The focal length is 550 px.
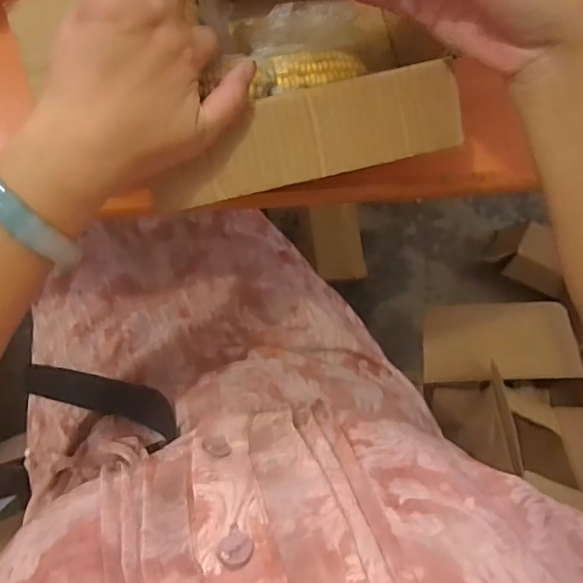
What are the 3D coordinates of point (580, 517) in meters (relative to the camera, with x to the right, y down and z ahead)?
(0.109, 0.085, 0.228)

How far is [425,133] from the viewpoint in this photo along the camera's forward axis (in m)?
0.360

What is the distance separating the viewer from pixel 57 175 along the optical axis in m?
0.258

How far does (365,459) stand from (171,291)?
36.9 cm

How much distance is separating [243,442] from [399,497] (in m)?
0.080

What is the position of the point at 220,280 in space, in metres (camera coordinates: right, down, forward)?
(-0.073, -0.012, 0.550)

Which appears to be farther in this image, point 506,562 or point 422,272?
point 422,272

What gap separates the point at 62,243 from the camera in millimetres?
269

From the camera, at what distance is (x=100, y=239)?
585 mm

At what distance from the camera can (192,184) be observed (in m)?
0.334

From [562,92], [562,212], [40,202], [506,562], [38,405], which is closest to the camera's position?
[506,562]

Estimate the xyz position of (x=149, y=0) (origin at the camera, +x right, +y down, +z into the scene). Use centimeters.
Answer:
(-7.9, -16.2, 28.7)

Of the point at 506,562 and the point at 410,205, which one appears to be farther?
the point at 410,205

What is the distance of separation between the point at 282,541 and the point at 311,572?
14 mm

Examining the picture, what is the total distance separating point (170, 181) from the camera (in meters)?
0.330

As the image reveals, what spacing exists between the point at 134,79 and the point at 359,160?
150mm

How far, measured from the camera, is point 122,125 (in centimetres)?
27.3

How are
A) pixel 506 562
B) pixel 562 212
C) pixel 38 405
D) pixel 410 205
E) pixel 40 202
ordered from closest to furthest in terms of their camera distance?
pixel 506 562, pixel 40 202, pixel 562 212, pixel 38 405, pixel 410 205

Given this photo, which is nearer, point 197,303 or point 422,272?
point 197,303

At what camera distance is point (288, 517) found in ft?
0.710

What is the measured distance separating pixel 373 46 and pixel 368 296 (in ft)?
2.603

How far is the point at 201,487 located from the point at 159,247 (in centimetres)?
37.7

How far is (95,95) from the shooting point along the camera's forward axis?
0.873 feet
